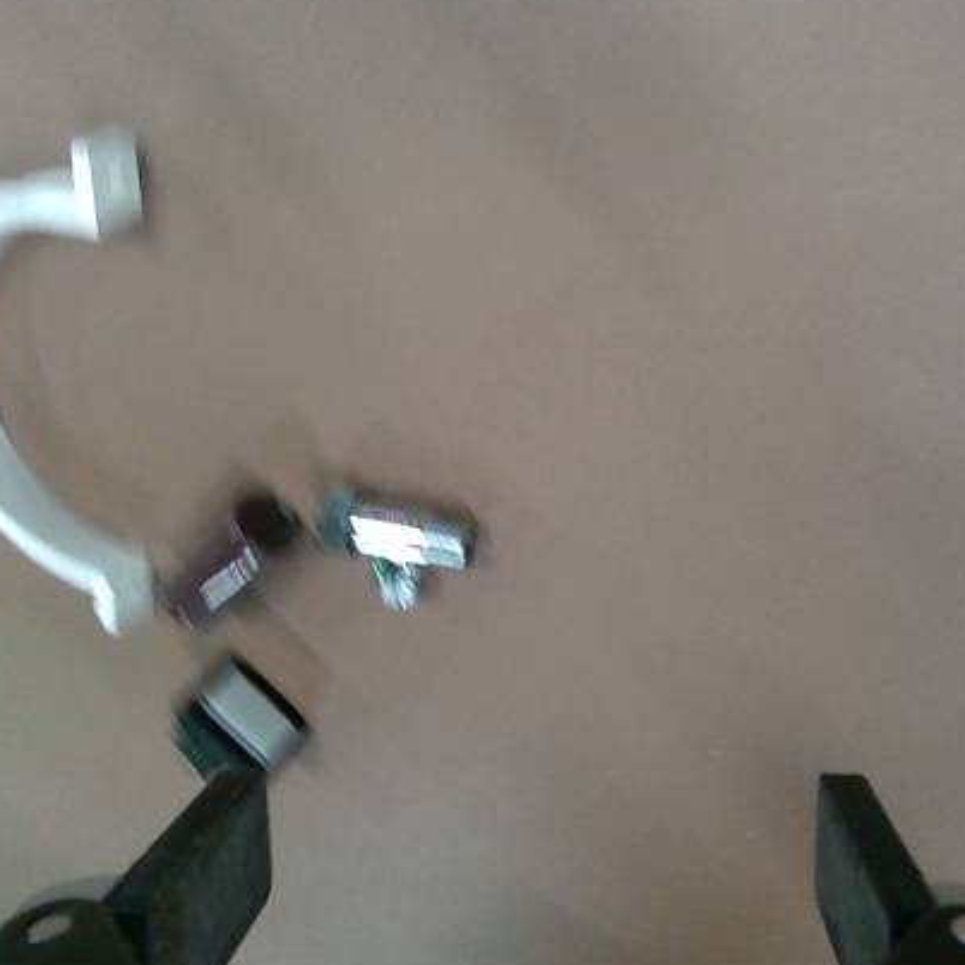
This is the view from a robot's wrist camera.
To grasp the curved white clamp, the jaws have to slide left.
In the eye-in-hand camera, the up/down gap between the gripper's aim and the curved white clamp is 14.1 centimeters up.
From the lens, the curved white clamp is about 31.4 centimeters away.
